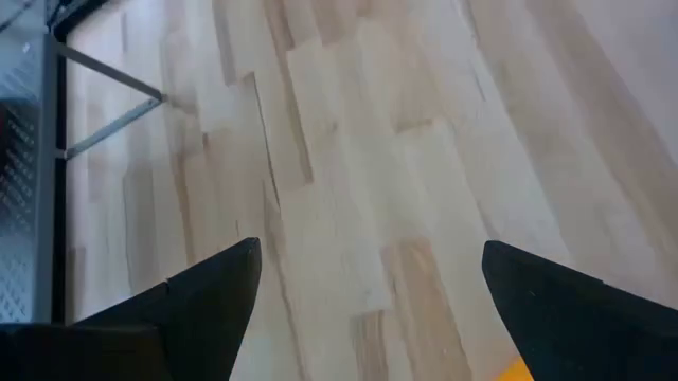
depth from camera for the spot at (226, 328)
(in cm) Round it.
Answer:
Somewhere near 8cm.
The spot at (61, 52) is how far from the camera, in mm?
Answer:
The depth is 342mm.
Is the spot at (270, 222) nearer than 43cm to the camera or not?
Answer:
Yes.
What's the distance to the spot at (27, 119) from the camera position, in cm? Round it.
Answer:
Maybe 31cm.
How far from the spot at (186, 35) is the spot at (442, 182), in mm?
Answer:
Just about 392mm.
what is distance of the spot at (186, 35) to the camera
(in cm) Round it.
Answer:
I'd estimate 45cm.
